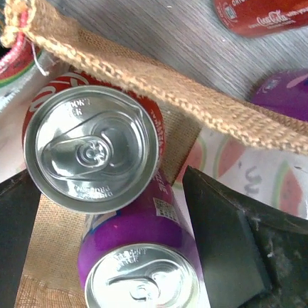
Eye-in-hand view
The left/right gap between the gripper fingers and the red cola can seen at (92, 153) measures 7 millimeters to the left.
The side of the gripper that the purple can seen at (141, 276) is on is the right.
